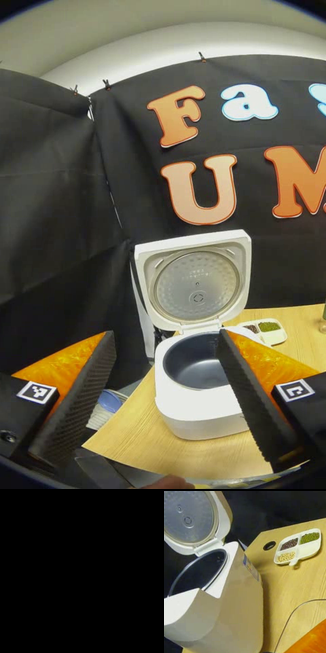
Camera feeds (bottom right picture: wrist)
What's the distance to the spot at x=310, y=642 from the camera position in centimetres? Say it as you would aloud.
Answer:
Ten centimetres
Depth-wise, how much farther is the spot at x=318, y=539 than the spot at x=318, y=652 in centimetres? Say it as you would aloud.
Answer:
Forty-one centimetres
Say the depth of the spot at x=287, y=512. Answer in centimetres. Say it as you would aloud.
Answer:
Eighty-one centimetres
Estimate how far the spot at x=282, y=547 lies from the spot at x=318, y=652 in the physical scene. Answer in centimetres. Say it as you would aloud.
Answer:
Fifty-four centimetres
Give me the range from the camera to the spot at x=282, y=547. Answer in centimetres. Say it as you would aloud.
Answer:
Sixty centimetres
